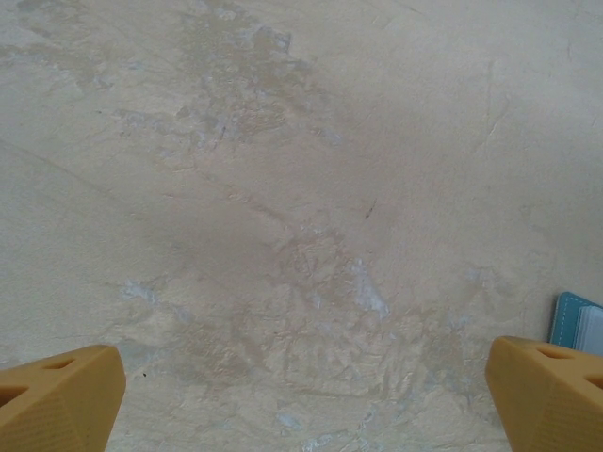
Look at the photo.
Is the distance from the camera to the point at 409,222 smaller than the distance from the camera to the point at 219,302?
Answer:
No.
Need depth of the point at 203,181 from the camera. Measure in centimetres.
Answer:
21.2 cm.
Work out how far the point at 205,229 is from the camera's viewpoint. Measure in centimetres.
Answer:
20.4 cm.
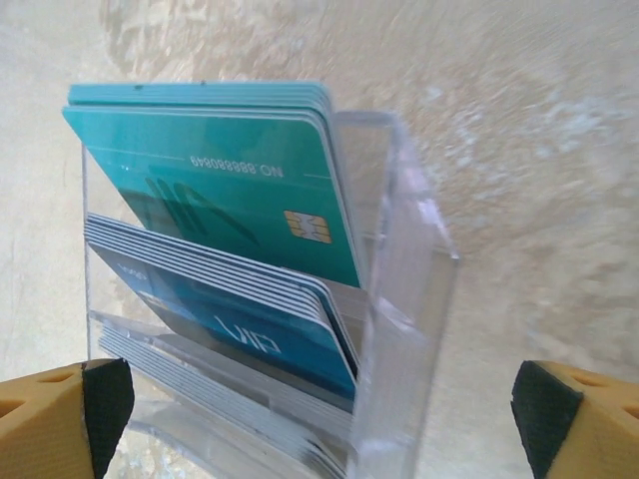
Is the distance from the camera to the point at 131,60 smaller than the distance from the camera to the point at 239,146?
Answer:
No.
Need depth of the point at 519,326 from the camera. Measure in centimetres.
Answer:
11.3 cm.
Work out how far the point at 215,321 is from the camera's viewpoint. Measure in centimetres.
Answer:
11.2 cm.
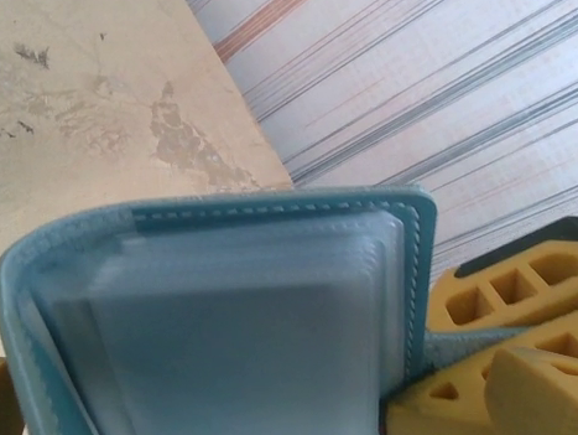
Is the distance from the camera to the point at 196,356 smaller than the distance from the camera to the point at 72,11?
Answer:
Yes.
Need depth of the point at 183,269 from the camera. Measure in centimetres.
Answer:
8.2 cm.
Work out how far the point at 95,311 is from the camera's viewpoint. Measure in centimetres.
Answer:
7.8 cm.
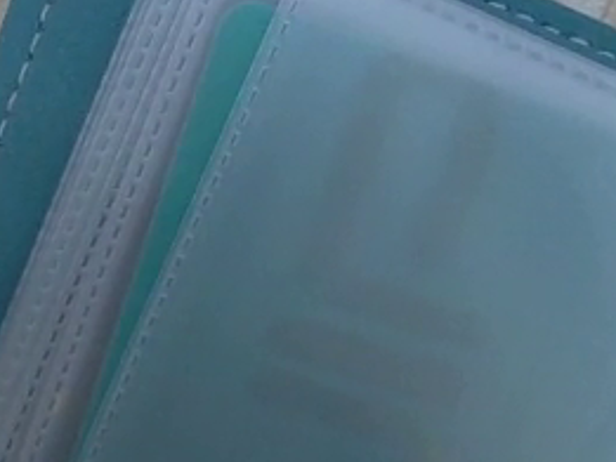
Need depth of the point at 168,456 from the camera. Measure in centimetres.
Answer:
9.0 cm.
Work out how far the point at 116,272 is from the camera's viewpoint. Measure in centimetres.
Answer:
8.7 cm.
